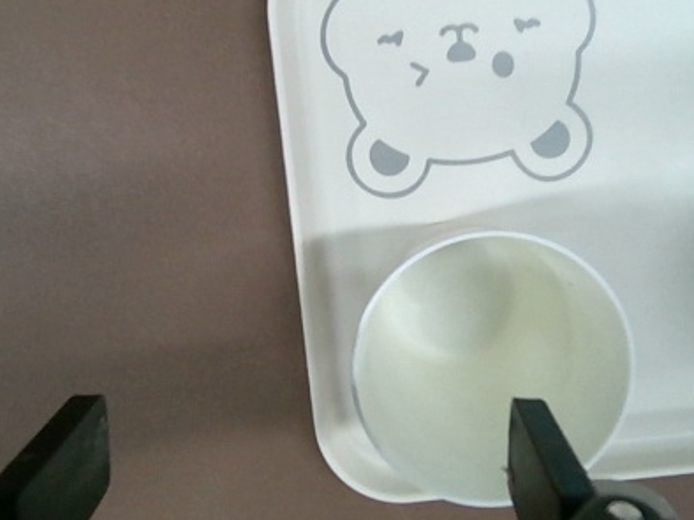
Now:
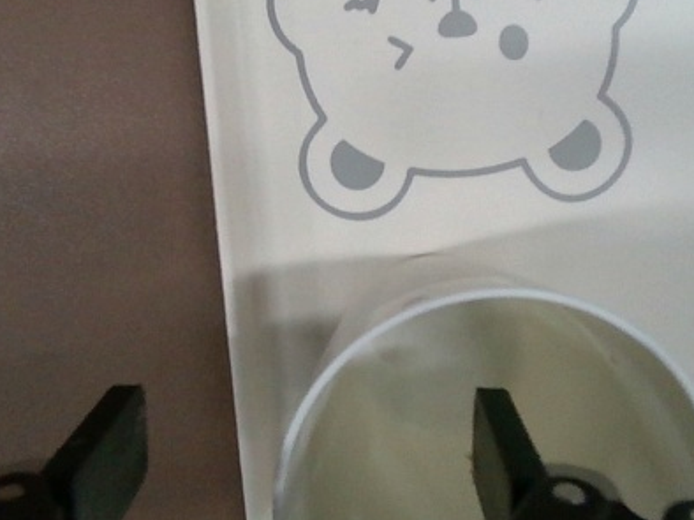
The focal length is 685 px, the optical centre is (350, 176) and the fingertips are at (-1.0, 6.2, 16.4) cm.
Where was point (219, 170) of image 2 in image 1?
[290, 162]
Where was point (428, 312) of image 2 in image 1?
[444, 267]
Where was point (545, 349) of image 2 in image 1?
[529, 293]
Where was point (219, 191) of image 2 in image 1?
[290, 178]
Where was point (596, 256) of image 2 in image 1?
[567, 221]
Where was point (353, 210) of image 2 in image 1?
[386, 191]
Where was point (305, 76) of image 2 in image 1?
[350, 93]
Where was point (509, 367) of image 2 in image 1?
[504, 304]
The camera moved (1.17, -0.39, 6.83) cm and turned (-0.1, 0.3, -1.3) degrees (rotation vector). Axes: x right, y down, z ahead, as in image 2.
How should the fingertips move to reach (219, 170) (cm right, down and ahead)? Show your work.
Match in image 1: (290, 162)
Lens distortion: small
With the camera's turn undone = (290, 162) rotated by (0.1, -0.3, 1.3) degrees = (287, 159)
Disparity in x = 287 - 219 = 68 px
Pixels from centre = 287 - 350 = -63 px
Depth = (focal length * move right - pixels from centre * move ahead) / disparity = (685 * 1.17 - (-63) * 6.83) / 68 = (801.45 - (-430.29)) / 68 = 1231.74 / 68 = 18.1 cm
Right of the camera = (x - centre x) * depth / focal length = (219 - 350) * 18.1 / 685 = -3.5 cm
Down from the camera = (y - centre y) * depth / focal length = (170 - 176) * 18.1 / 685 = -0.2 cm
From the fingertips = (right, down, depth) - fingertips = (-3.5, -0.2, 18.1) - (-1.0, 6.2, 16.4) = (-2.5, -6.4, 1.7) cm
Between the fingers? no
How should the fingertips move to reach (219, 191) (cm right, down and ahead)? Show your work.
Match in image 1: (290, 178)
Lens distortion: small
With the camera's turn undone = (290, 178) rotated by (0.1, -0.3, 1.3) degrees = (286, 175)
Disparity in x = 286 - 219 = 67 px
Pixels from centre = 286 - 350 = -64 px
Depth = (focal length * move right - pixels from centre * move ahead) / disparity = (685 * 1.17 - (-64) * 6.83) / 67 = (801.45 - (-437.12)) / 67 = 1238.57 / 67 = 18.5 cm
Right of the camera = (x - centre x) * depth / focal length = (219 - 350) * 18.5 / 685 = -3.5 cm
Down from the camera = (y - centre y) * depth / focal length = (191 - 176) * 18.5 / 685 = 0.4 cm
From the fingertips = (right, down, depth) - fingertips = (-3.5, 0.4, 18.5) - (-1.0, 6.2, 16.4) = (-2.5, -5.8, 2.1) cm
Between the fingers? no
